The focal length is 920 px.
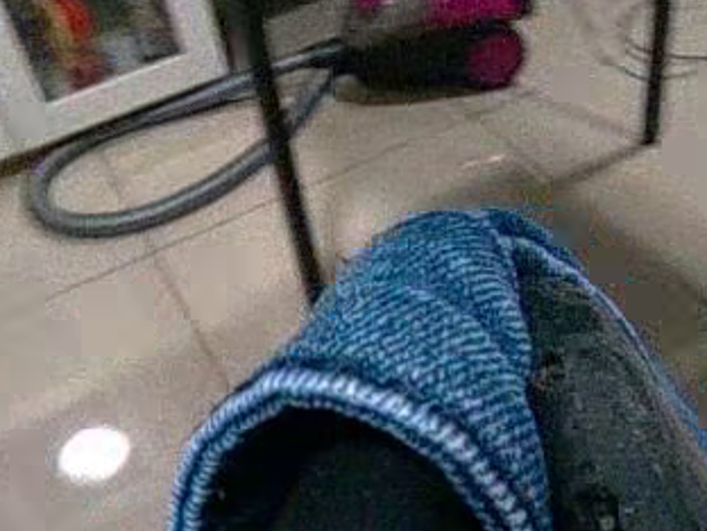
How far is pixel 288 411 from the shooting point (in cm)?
6.4

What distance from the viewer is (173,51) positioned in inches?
58.60

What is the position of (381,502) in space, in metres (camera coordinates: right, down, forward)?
(0.002, 0.015, 0.058)

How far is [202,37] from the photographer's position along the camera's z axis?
4.756ft

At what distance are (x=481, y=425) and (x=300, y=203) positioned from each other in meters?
0.94

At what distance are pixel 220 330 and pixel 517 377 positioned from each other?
1085 millimetres

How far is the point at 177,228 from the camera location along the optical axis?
51.41 inches

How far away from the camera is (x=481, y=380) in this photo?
2.45 inches

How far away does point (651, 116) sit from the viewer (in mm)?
1230

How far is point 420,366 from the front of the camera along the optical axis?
2.39 inches

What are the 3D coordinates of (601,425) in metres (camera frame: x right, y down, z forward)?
(0.018, 0.011, 0.065)

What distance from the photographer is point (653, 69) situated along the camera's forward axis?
120.9 cm

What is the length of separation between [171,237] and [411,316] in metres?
1.25

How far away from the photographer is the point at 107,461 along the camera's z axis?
1.02 meters

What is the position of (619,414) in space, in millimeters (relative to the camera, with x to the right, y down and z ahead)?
(19, 11, 66)

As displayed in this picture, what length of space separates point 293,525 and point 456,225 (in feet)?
0.12
